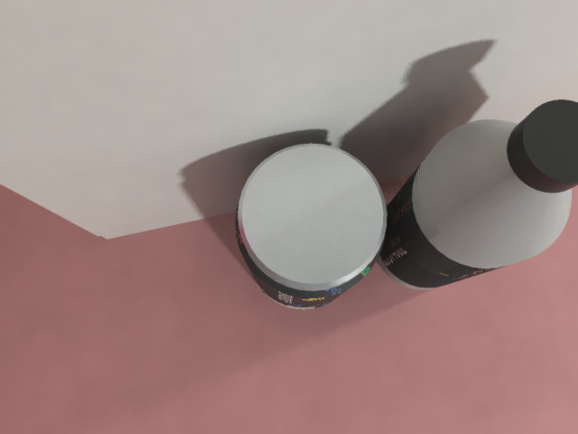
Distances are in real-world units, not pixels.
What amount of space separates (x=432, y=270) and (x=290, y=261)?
0.312 ft

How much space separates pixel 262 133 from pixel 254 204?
0.034 m

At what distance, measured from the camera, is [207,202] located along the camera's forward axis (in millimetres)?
333

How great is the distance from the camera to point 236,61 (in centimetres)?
17.5

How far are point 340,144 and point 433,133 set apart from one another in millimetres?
58

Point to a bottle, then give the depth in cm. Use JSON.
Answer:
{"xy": [484, 198], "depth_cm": 20.6}

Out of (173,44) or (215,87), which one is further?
(215,87)

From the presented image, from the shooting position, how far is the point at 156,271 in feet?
1.183

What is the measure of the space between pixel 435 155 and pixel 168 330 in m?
0.217

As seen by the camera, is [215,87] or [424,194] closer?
[215,87]

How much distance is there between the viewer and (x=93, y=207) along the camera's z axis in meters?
0.291

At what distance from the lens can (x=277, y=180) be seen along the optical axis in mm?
237

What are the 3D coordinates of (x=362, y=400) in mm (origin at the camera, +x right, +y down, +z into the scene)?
(49, 122, 343)

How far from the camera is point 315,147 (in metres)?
0.241

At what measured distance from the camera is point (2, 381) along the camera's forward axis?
343 millimetres

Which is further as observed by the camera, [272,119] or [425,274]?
[425,274]

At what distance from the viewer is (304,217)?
0.233 m

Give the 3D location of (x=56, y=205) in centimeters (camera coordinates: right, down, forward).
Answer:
(-12.3, -0.6, 27.5)
